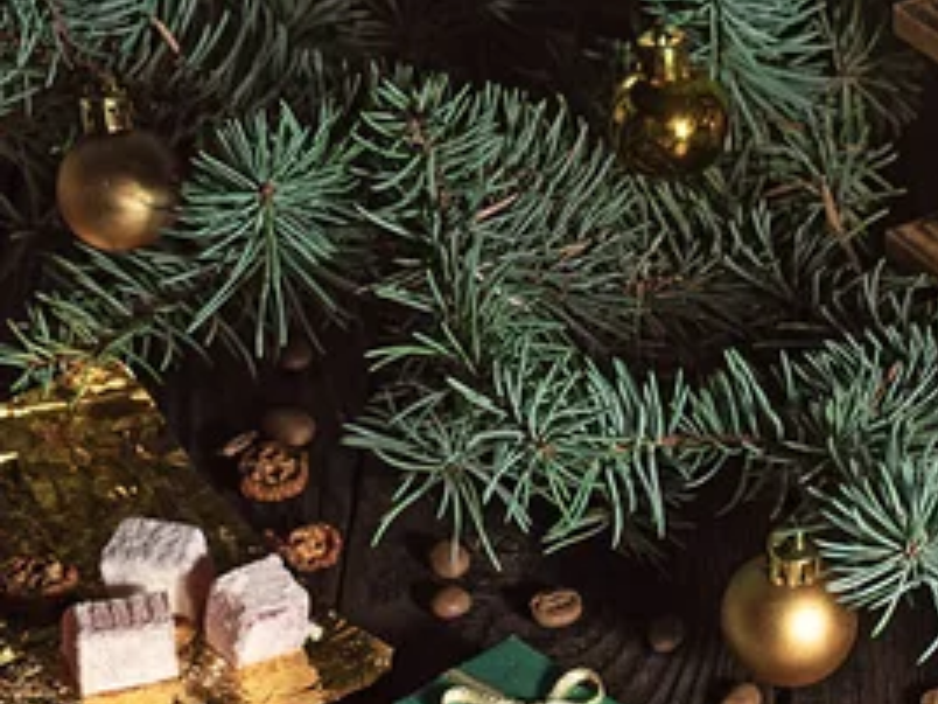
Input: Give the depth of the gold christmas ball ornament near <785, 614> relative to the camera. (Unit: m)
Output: About 1.070 meters.
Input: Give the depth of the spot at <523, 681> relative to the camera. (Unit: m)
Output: About 1.079 meters.
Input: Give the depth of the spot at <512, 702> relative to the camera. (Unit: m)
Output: About 1.071 meters.
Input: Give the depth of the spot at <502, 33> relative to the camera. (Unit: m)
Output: About 1.268 meters.
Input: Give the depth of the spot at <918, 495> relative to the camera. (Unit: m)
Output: About 1.058 meters.
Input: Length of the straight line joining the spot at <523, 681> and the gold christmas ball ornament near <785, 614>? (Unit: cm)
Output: About 6.0 centimeters.
